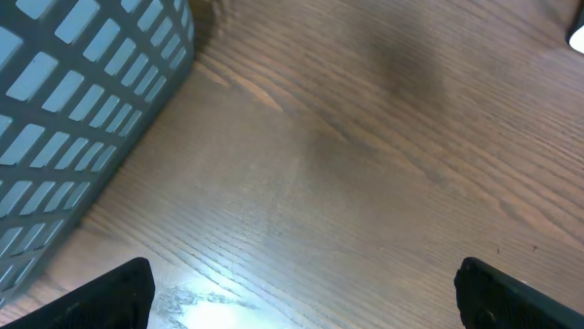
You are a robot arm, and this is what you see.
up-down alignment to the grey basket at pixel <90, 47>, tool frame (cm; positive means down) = -5.4
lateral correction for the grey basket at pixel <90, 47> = left
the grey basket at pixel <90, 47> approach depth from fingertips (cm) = 11.7
